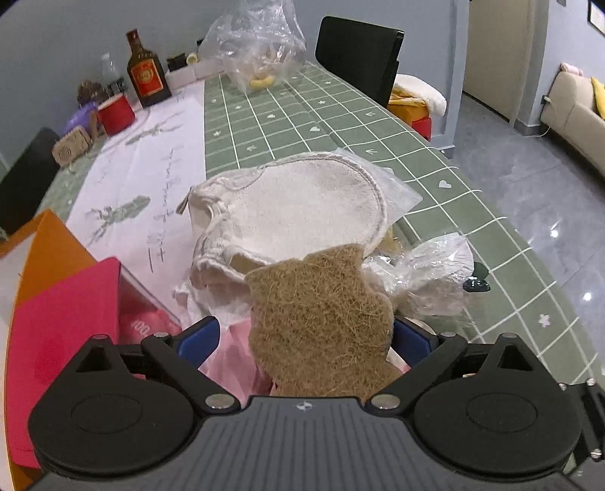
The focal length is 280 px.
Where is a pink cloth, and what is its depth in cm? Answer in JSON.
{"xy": [231, 367], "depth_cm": 15.1}
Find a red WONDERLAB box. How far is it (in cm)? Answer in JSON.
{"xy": [101, 299], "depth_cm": 11.6}
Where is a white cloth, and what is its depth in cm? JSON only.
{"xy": [301, 205], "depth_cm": 21.8}
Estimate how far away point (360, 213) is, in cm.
20.7
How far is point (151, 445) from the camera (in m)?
0.040
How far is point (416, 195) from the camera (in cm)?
20.8
